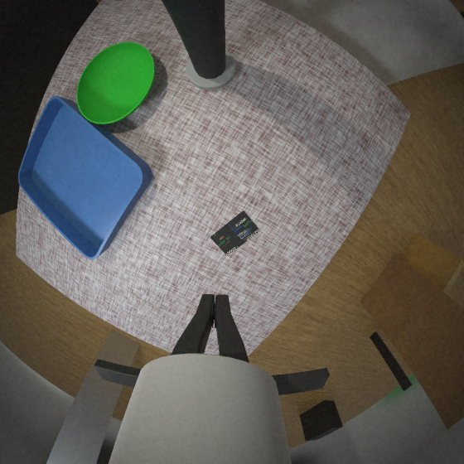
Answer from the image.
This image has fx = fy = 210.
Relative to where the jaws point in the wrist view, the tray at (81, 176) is 107 mm up.
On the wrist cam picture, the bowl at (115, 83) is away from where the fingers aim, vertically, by 297 mm up.
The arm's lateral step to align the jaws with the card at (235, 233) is 24 mm to the right.
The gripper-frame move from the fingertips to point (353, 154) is 266 mm to the right, 146 mm up and 255 mm forward.
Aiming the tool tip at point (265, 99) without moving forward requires 78 mm to the right and 235 mm up.
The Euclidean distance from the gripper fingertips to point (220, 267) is 283 mm.
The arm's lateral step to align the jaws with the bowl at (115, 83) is 218 mm to the left.
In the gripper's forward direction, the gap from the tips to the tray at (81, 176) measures 251 mm.
